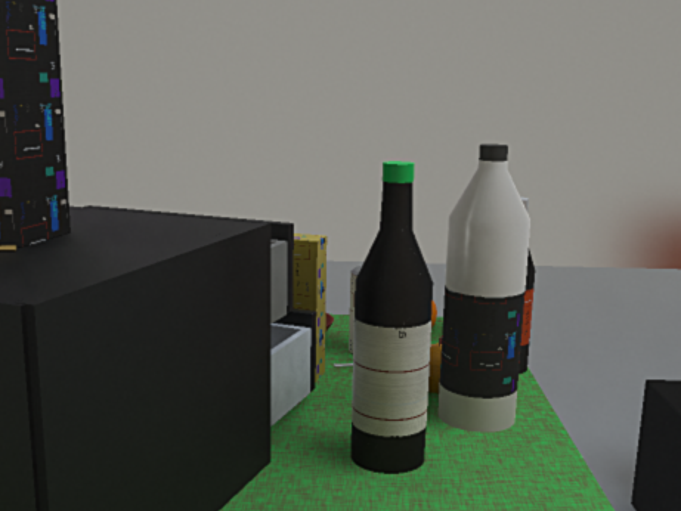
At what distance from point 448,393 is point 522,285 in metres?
0.146

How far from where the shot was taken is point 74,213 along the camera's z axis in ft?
2.651

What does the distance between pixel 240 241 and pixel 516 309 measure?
33.3 centimetres

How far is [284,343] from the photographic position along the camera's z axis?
89.9 centimetres

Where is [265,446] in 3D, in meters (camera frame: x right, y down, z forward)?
(-0.074, 0.189, 0.808)

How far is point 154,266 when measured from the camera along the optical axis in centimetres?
59.6

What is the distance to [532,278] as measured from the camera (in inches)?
42.30

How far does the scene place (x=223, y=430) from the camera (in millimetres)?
721

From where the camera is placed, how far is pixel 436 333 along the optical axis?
126.7 centimetres

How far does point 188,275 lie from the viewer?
64.2 centimetres

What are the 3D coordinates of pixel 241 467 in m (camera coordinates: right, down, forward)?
(-0.092, 0.198, 0.762)

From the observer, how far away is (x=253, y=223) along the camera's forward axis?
0.768 metres

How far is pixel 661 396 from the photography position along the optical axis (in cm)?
223.6

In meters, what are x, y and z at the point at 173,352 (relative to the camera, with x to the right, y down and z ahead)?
(-0.129, 0.075, 0.631)
